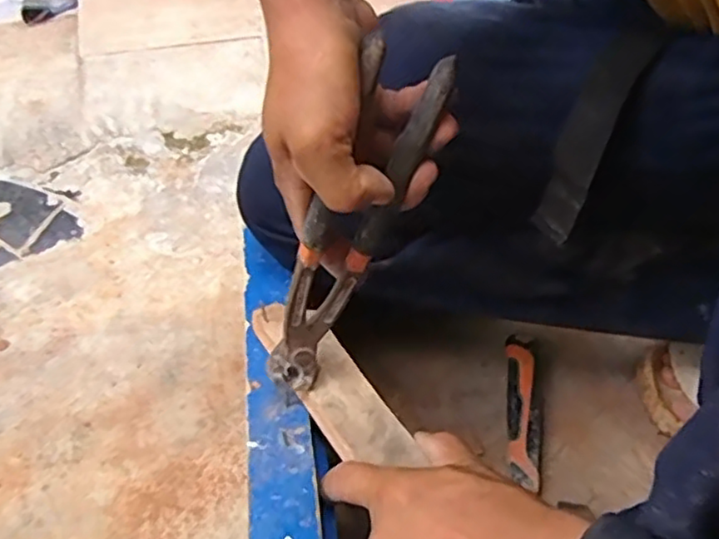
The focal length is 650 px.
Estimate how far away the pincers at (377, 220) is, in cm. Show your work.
Opposite edges: (382, 37), (270, 376)
Physical size parallel to the image plane ≈ 20.4 cm
Size in pixels = sqrt((382 - 270)^2 + (376 - 37)^2) = 357 px
Distance = focal length * physical size / size in pixels = 650 * 20.4 / 357 = 37.1 cm
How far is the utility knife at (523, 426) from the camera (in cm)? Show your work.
Opposite edges: (523, 341), (524, 489)
Physical size parallel to the image plane ≈ 13.5 cm
Size in pixels = sqrt((524 - 523)^2 + (489 - 341)^2) = 148 px
Distance = focal length * physical size / size in pixels = 650 * 13.5 / 148 = 59.3 cm
